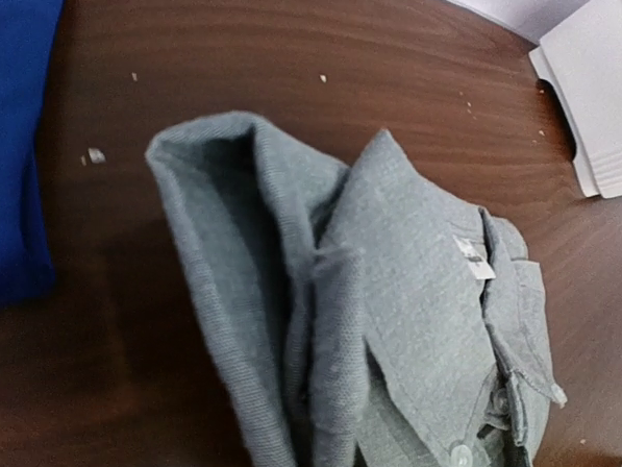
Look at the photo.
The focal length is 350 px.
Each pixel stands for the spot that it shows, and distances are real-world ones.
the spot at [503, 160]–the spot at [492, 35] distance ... 19 centimeters
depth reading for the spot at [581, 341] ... 29 centimeters
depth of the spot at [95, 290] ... 13 centimeters
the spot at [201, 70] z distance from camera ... 17 centimeters
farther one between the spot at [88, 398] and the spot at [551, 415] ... the spot at [551, 415]
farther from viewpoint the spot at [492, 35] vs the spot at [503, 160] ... the spot at [492, 35]
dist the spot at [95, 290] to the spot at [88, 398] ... 5 centimeters
